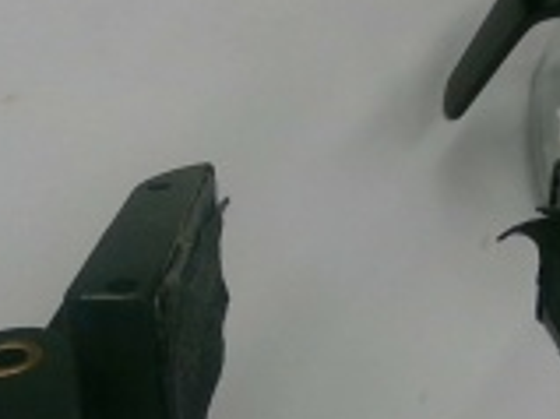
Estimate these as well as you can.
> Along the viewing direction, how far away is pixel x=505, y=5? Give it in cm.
19.9 centimeters.
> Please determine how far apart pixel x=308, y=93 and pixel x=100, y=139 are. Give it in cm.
6.8 centimeters.
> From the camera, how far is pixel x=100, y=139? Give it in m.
0.239 meters.
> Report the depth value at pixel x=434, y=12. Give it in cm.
27.4 centimeters.
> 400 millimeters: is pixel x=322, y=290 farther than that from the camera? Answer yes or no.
No.
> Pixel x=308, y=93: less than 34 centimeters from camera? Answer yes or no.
Yes.
